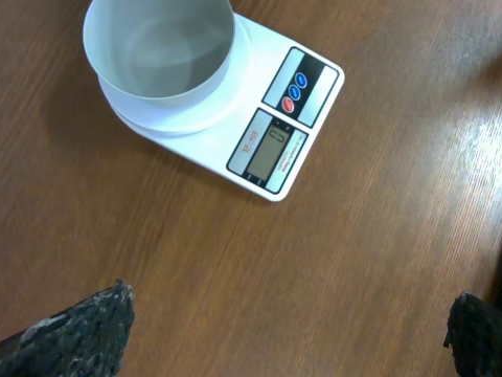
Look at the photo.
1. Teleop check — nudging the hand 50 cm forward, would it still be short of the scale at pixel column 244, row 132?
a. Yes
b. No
b.
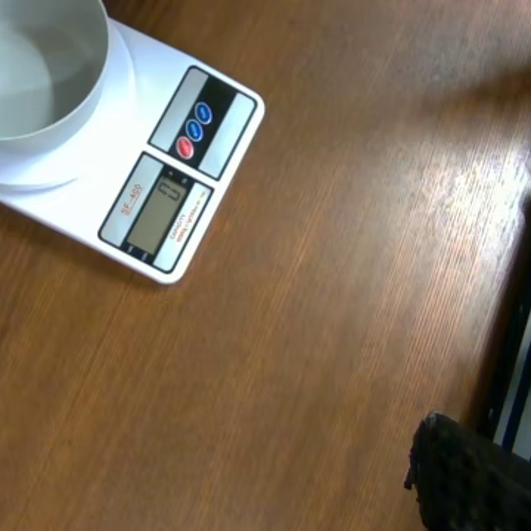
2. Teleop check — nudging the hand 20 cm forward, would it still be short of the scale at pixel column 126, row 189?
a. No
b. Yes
b.
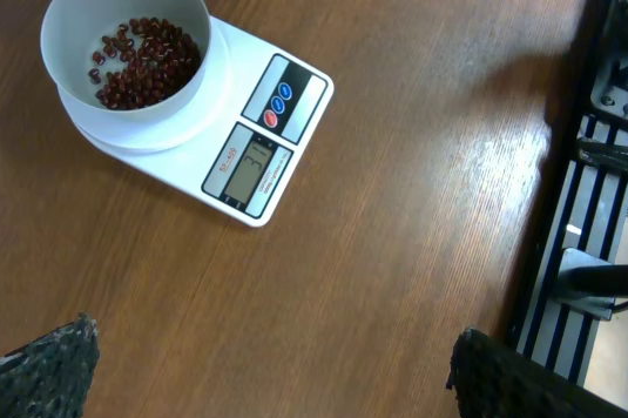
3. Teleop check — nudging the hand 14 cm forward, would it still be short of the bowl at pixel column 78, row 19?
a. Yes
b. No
a.
